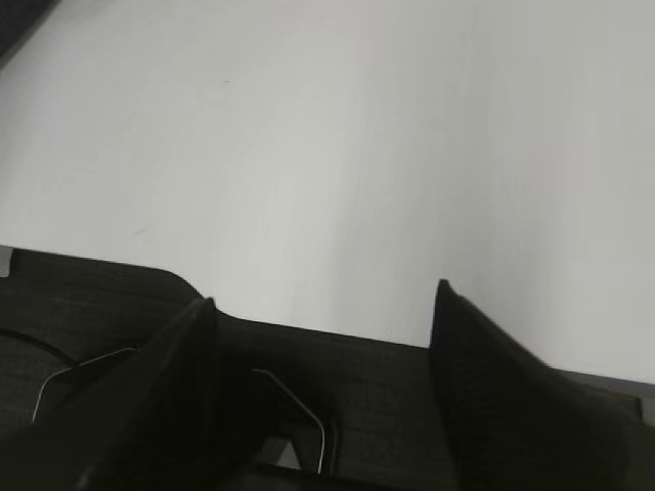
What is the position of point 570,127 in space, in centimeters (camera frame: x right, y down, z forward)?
(16.7, -6.9, 35.1)

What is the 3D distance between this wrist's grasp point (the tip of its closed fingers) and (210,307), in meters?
0.028

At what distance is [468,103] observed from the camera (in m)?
0.359

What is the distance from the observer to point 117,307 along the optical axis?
41.41 inches

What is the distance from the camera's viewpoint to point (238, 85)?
0.372m

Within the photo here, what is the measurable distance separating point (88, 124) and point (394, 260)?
0.244 m

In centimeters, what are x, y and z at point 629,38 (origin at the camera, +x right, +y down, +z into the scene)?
(21.5, -13.5, 36.2)

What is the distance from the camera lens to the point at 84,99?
377mm

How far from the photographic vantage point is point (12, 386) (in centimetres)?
101.3

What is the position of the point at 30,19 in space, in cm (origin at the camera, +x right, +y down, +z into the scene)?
(-22.5, -15.6, 38.0)

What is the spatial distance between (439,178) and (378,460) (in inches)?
30.66

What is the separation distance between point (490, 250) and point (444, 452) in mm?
758

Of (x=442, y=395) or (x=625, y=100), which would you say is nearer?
(x=442, y=395)

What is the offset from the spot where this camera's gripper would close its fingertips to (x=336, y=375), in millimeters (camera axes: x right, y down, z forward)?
(14, 269, 871)

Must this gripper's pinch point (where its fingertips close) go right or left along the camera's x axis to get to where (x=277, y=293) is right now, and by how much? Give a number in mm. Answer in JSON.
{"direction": "left", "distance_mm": 34}

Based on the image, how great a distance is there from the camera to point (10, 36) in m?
0.375

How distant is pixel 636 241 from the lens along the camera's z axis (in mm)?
332

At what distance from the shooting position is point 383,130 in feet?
1.176

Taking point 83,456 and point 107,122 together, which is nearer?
point 83,456

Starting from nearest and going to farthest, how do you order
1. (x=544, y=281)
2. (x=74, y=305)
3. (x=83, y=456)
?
1. (x=83, y=456)
2. (x=544, y=281)
3. (x=74, y=305)

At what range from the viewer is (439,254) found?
33.7 cm

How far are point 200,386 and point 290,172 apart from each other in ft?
0.857

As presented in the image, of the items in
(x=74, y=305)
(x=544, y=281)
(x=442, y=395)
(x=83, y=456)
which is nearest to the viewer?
(x=83, y=456)

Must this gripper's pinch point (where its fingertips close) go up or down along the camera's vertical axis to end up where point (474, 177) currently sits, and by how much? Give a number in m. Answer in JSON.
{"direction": "up", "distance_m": 0.060}

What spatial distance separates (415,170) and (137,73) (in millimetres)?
219

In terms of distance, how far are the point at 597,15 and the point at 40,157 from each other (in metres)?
0.417
